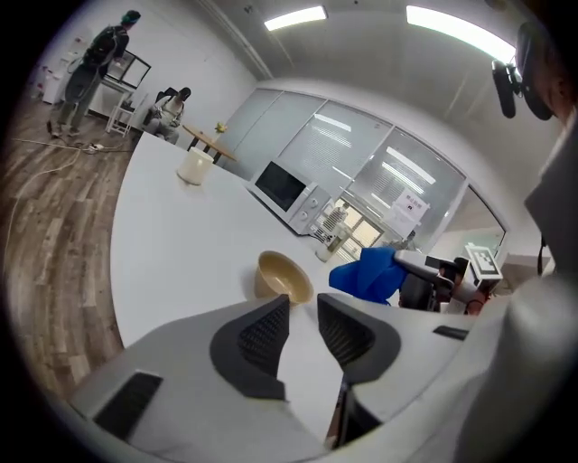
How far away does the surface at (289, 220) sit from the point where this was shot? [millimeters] About 645mm.
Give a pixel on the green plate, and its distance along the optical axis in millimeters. Can't see any green plate.
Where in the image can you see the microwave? (282, 187)
